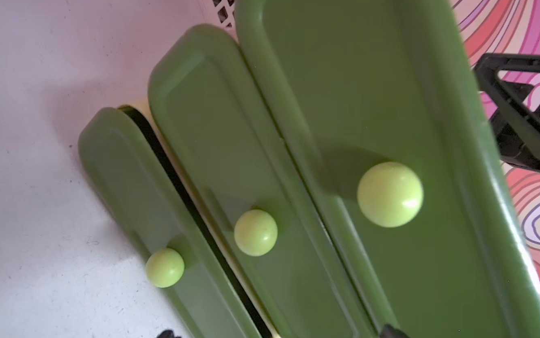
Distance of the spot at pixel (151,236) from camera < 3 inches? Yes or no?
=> no
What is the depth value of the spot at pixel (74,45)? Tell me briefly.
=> It's roughly 9.0 inches from the lens.
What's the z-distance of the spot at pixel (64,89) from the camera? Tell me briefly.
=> 8.3 inches, roughly.
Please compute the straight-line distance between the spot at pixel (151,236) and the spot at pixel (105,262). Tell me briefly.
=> 1.4 inches or so.
